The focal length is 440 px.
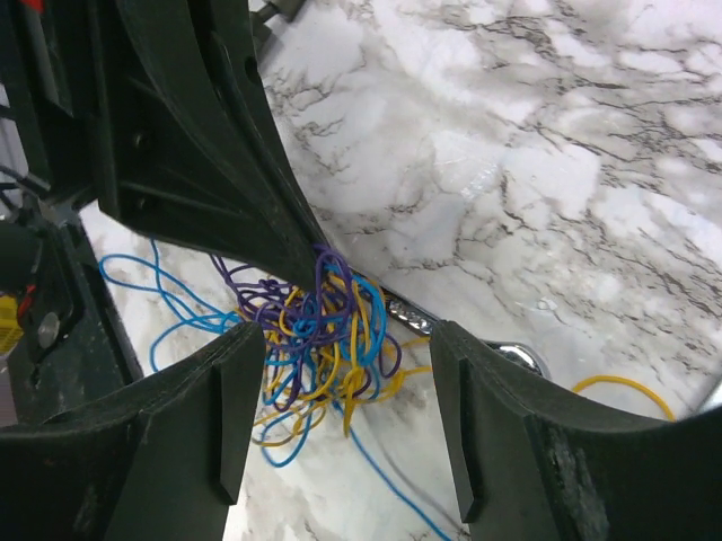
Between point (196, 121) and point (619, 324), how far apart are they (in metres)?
0.164

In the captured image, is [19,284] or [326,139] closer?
[326,139]

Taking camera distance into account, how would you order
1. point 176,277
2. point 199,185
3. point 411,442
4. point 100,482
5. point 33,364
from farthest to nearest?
point 33,364 → point 176,277 → point 411,442 → point 199,185 → point 100,482

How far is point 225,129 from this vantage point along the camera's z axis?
0.464 feet

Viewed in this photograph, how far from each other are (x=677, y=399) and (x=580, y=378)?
3.1 cm

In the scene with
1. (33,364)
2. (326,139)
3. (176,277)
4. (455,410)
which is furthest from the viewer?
(33,364)

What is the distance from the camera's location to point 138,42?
0.115 metres

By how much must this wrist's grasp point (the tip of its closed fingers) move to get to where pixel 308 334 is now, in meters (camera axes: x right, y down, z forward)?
(-0.017, 0.006, 0.037)

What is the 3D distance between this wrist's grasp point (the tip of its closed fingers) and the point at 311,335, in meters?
0.039

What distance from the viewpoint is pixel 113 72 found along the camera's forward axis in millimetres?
126

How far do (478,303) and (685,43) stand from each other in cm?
13.3

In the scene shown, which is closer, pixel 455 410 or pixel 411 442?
pixel 455 410

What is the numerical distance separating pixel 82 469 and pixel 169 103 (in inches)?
4.15

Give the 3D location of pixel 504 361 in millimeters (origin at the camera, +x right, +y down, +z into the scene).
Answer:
(33, 20, 102)

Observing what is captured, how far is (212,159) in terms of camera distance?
142 mm

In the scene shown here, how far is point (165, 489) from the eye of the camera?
74 mm

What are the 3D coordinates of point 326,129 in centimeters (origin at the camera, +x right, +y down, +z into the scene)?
(-2.3, -8.7, 26.6)

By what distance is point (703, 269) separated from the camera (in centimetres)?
15.7

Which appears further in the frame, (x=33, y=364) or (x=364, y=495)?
(x=33, y=364)

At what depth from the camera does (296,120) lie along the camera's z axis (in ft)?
0.924

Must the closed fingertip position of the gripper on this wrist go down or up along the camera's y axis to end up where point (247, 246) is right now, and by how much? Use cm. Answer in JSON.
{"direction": "up", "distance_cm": 3.0}

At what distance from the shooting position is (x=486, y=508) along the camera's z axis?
0.084 metres

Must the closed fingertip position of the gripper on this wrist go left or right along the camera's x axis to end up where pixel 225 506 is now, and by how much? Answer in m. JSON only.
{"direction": "left", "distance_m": 0.027}

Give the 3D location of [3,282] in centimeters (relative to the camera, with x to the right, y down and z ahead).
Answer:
(-31.3, 0.8, 38.1)

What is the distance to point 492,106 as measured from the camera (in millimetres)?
214

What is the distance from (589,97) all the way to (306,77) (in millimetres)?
174

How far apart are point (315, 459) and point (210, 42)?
187 millimetres
